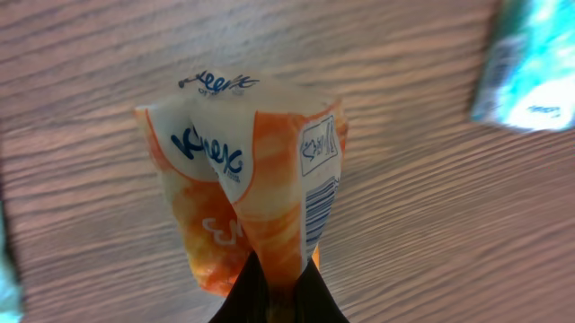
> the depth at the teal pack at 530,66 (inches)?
6.5 in.
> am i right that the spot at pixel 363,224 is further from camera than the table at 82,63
Yes.
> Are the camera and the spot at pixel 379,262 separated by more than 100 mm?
Yes.
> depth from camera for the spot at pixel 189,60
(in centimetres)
15.7 cm.
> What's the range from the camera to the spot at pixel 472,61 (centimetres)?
18.6 cm.
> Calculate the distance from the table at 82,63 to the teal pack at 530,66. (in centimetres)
24.5 cm.
